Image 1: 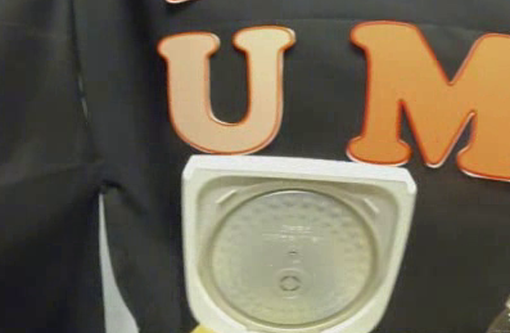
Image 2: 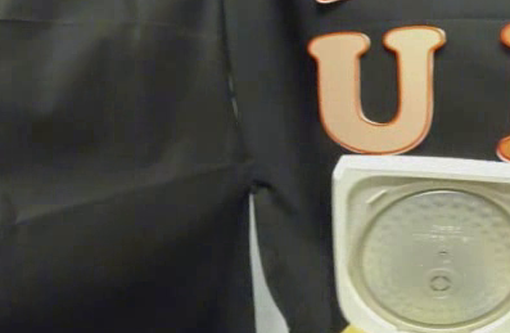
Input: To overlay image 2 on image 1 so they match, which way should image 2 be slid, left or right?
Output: left
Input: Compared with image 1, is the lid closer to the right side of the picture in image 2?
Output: yes
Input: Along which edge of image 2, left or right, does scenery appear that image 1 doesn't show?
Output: left
